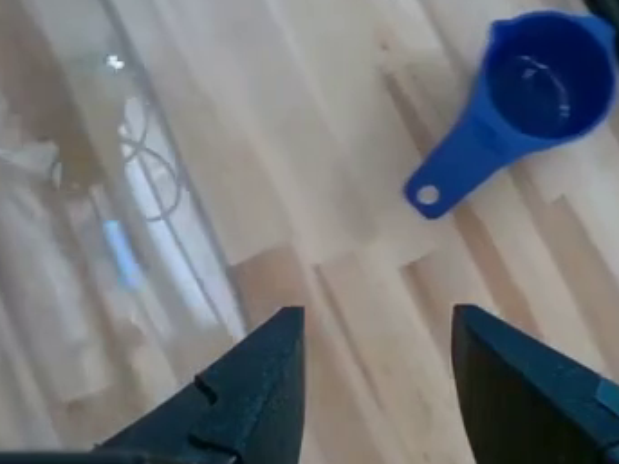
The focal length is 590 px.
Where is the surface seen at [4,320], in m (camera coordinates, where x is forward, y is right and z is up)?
(0.354, -0.182, -0.053)

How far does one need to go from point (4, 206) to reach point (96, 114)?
79mm

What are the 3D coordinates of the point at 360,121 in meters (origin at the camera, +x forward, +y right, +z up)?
(0.364, 0.032, 0.068)

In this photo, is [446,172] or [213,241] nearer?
[446,172]

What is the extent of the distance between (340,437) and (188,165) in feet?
0.615

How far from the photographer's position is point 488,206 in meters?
0.357

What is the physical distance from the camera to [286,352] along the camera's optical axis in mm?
82

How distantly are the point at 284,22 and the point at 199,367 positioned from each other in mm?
220

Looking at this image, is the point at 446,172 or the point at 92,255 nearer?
the point at 446,172

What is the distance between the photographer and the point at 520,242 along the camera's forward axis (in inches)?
13.93

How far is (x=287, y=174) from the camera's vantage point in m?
0.361

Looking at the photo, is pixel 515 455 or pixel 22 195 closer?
pixel 515 455

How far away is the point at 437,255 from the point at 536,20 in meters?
0.145

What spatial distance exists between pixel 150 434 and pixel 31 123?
0.354m

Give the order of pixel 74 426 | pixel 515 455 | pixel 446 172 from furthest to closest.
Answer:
pixel 74 426 → pixel 446 172 → pixel 515 455

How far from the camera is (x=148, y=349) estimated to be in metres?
0.351

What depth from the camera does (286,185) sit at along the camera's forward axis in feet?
1.183

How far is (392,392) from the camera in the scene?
346 mm

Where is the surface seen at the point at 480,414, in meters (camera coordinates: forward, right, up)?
(0.090, 0.027, -0.028)

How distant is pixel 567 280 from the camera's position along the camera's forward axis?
35.1 centimetres

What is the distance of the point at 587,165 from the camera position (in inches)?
14.09

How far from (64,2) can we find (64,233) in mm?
148

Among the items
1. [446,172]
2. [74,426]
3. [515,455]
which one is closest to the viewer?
[515,455]
